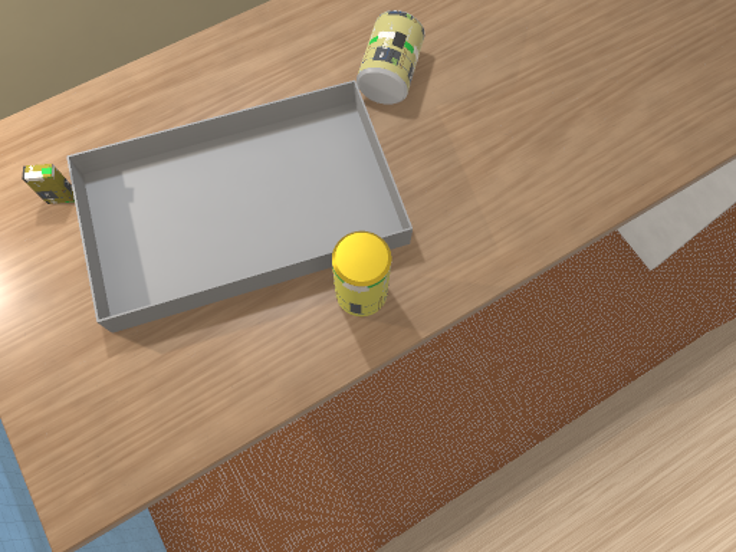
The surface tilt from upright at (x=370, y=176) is 90°.
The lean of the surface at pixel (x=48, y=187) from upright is 0°.
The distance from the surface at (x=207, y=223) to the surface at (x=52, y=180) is 7.7 in.
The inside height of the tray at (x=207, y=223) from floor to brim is 1.8 in.
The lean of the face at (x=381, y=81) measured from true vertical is 1°.
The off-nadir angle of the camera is 21°.
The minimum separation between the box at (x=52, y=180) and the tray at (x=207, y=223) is 0.4 in.
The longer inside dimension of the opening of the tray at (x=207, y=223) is 15.3 in.
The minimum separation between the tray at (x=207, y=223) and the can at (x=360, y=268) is 0.5 in.
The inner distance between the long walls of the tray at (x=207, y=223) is 9.1 in.
